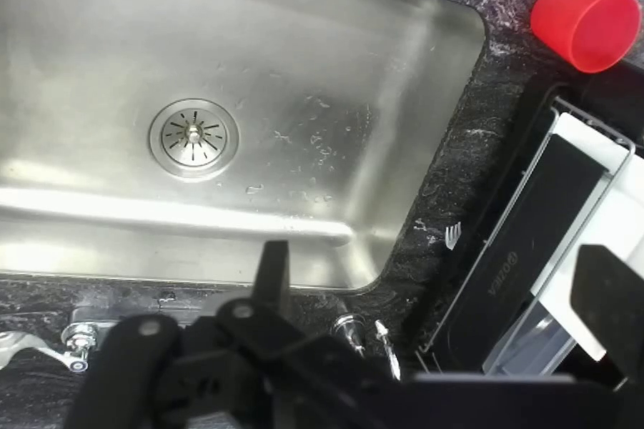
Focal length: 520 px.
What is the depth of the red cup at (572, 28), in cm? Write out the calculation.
Actual span ≈ 10.7 cm
Opposite edges: (530, 22), (636, 37)
Apparent span = sqrt((636 - 530)^2 + (37 - 22)^2) = 107 px
Distance = focal length * actual span / apparent span = 520 * 10.7 / 107 = 52.0 cm
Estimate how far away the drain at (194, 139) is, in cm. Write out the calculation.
Actual span ≈ 11.3 cm
Opposite edges: (163, 108), (222, 167)
Apparent span = sqrt((222 - 163)^2 + (167 - 108)^2) = 83 px
Distance = focal length * actual span / apparent span = 520 * 11.3 / 83 = 70.8 cm
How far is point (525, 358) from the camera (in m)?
0.669
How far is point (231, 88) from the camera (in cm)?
68.0
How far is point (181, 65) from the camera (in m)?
0.647
